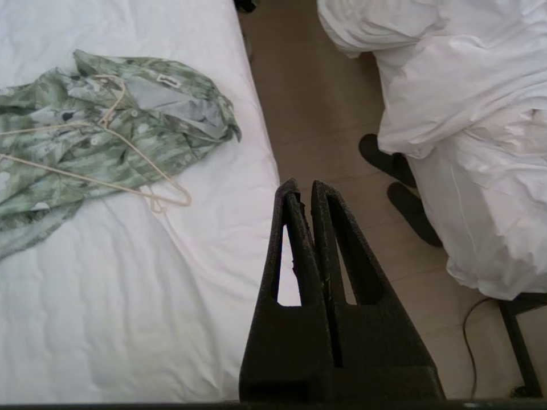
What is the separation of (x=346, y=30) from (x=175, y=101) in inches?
25.89

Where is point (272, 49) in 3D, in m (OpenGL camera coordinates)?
(-0.005, 0.628, -1.481)

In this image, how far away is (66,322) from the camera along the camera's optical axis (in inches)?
23.94

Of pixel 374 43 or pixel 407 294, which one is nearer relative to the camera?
pixel 374 43

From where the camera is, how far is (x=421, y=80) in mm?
775

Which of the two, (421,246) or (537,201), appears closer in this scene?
(537,201)

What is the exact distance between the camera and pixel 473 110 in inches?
29.61

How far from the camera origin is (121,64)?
2.448ft

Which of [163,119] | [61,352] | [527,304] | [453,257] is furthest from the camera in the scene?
[527,304]

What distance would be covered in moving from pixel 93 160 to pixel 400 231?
0.999 m

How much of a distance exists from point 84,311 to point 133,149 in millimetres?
294

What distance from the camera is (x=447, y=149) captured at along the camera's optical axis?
84.7 cm

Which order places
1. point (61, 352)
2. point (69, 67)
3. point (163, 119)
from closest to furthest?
point (61, 352)
point (163, 119)
point (69, 67)

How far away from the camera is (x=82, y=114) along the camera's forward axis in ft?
2.263

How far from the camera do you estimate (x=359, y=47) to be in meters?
1.090

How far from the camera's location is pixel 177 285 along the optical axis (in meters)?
0.631

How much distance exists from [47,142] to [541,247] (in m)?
0.965

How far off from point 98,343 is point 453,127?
2.622 feet

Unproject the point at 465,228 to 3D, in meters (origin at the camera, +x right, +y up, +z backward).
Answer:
(0.452, -0.054, -0.853)

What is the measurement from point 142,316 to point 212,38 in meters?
0.588

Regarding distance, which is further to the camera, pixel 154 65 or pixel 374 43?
pixel 374 43

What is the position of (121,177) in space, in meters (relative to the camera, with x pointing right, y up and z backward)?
(-0.276, 0.049, -0.673)

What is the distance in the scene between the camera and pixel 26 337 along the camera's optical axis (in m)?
0.598
